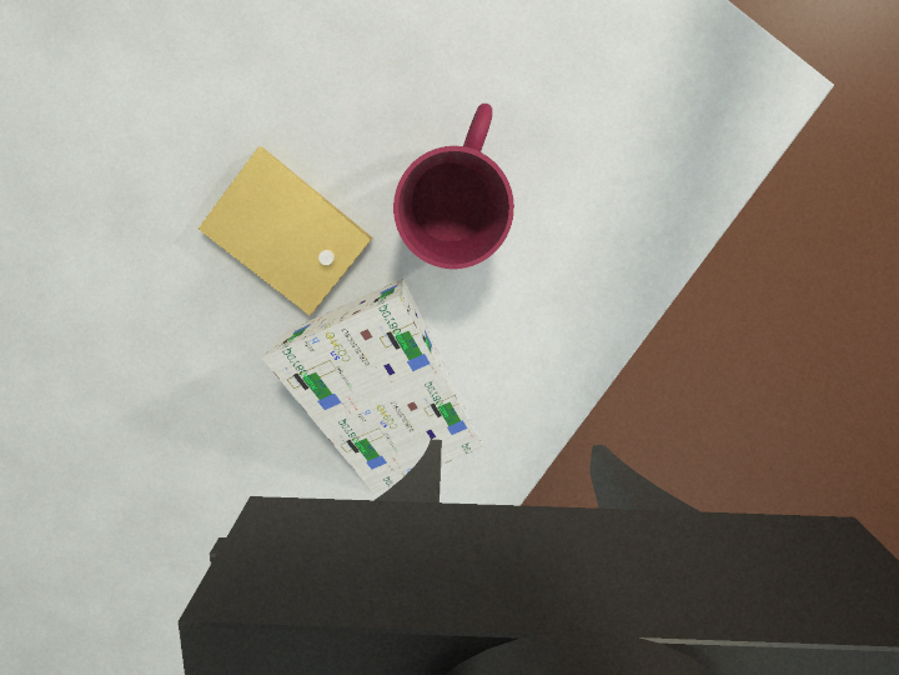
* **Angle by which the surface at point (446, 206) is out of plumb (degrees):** 90 degrees
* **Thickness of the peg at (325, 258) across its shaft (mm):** 10 mm
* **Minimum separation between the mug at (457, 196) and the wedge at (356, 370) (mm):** 29 mm
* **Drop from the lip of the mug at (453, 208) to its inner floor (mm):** 80 mm
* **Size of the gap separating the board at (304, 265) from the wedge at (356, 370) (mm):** 4 mm
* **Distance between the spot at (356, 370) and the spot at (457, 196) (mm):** 142 mm
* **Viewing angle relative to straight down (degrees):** 15 degrees
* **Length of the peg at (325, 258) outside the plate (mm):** 7 mm
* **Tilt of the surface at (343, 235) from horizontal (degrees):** 0 degrees
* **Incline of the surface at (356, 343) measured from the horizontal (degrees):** 26 degrees
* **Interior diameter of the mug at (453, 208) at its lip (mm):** 66 mm
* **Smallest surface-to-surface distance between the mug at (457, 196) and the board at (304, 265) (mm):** 30 mm
